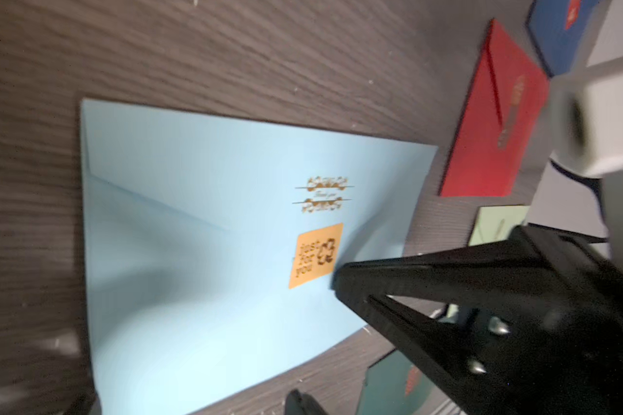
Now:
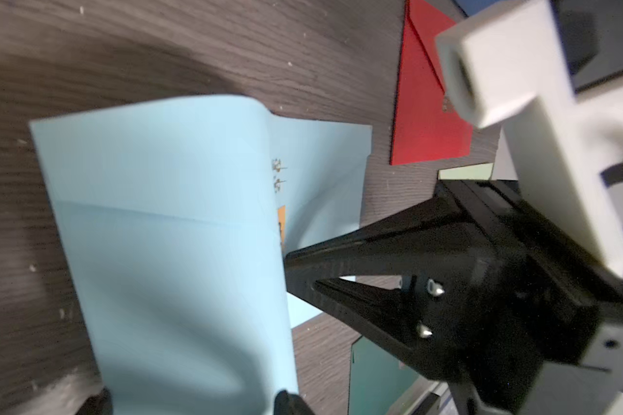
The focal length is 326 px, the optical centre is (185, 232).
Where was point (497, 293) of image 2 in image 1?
[556, 355]
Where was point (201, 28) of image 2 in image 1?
[299, 35]
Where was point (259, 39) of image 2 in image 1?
[349, 53]
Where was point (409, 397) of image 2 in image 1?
out of view
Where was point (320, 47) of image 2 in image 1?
[401, 68]
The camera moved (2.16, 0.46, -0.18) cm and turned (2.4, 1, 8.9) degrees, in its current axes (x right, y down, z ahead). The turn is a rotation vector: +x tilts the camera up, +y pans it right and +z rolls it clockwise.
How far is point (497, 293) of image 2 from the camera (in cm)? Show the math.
In image 1: (556, 355)
Lens distortion: small, but non-square pixels can throw off triangulation
Estimated depth ≈ 11.8 cm
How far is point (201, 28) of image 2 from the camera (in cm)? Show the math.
In image 1: (299, 35)
Lens distortion: small, but non-square pixels can throw off triangulation
Estimated depth ≈ 11.8 cm
